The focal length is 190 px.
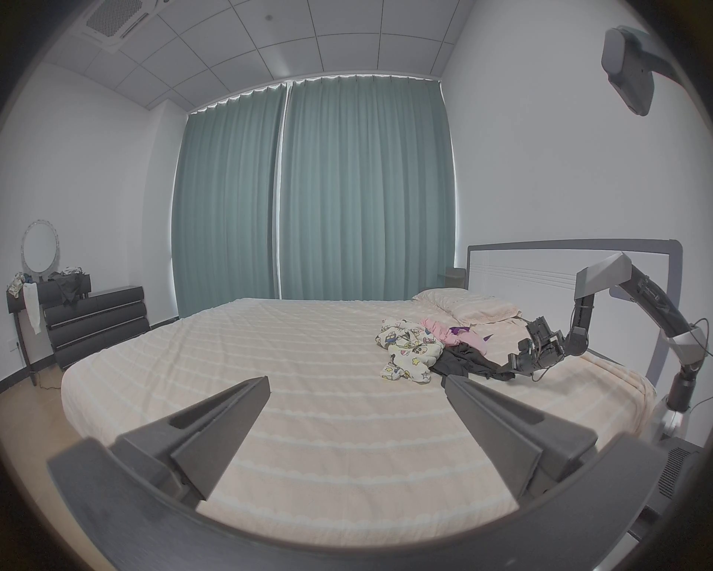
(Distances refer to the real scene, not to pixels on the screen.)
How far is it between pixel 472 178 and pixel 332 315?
5.251 feet

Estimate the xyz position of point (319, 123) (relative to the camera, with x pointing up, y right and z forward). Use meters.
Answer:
(1.714, -0.381, 1.642)

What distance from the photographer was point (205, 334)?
0.768m

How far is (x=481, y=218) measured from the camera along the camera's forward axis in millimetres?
1309

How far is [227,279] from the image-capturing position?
1922mm

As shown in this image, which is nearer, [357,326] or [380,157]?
[357,326]

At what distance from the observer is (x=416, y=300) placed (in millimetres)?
1517

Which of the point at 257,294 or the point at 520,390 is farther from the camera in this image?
the point at 257,294

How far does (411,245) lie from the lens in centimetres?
183.7

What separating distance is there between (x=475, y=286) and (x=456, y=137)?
1490 millimetres

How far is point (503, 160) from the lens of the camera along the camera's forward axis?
37.35 inches

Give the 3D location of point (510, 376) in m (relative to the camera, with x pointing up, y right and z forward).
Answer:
(-0.272, 0.463, 0.445)

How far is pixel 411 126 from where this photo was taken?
5.320 ft

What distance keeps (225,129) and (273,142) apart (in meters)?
0.781

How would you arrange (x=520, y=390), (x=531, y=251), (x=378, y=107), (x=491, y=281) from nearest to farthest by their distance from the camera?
(x=520, y=390) < (x=531, y=251) < (x=491, y=281) < (x=378, y=107)

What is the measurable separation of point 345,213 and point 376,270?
629mm

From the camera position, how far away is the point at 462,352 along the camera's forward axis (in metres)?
0.583

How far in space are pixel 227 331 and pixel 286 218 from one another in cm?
133.1

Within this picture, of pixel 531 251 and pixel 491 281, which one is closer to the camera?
pixel 531 251

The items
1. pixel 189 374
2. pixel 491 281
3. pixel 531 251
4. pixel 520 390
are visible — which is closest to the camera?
pixel 520 390

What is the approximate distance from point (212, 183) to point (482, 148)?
9.004 feet

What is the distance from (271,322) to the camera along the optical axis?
39.26 inches

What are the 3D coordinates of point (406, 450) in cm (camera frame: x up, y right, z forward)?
(-30.9, 9.5, 28.6)
